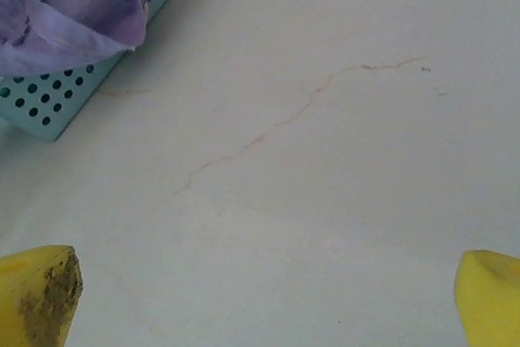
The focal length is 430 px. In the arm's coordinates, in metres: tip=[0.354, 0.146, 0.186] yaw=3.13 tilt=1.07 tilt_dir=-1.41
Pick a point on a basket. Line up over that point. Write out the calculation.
Basket: at (42, 103)
Going straight down, the gripper lands at: (359, 341)
Offset right in the picture ≈ -0.238 m
Offset up in the picture ≈ 0.176 m
Picture right, in the arm's axes = (cos(yaw), sin(yaw)) = (cos(3.13), sin(3.13)) = (-1.000, 0.012)
Picture up, in the arm's axes = (-sin(yaw), cos(yaw)) = (-0.012, -1.000)
Move = offset right * picture right + offset up * picture up = -0.238 * (-1.000, 0.012) + 0.176 * (-0.012, -1.000) = (0.236, -0.179) m
Target = tip + move = (0.354, 0.146) + (0.236, -0.179) = (0.590, -0.033) m
Length of the move = sqrt(0.236^2 + (-0.179)^2) = 0.296 m
Already lined up (within 0.02 m)? 0.296 >= 0.02, so no
